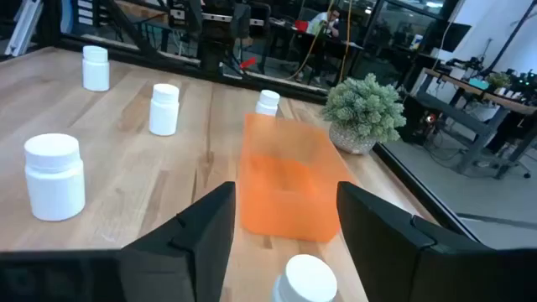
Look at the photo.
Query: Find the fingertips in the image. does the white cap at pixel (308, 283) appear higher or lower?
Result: lower
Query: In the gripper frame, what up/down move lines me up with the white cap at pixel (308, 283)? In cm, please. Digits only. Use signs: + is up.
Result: -9.1
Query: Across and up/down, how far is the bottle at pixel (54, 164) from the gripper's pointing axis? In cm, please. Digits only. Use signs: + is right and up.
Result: (-18.7, -3.5)
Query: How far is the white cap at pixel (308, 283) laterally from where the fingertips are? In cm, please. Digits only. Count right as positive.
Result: +1.7
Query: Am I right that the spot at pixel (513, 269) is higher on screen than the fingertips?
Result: no
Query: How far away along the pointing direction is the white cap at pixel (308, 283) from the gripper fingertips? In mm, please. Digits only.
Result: 42
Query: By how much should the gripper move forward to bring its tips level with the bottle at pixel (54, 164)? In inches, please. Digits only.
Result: 4.3
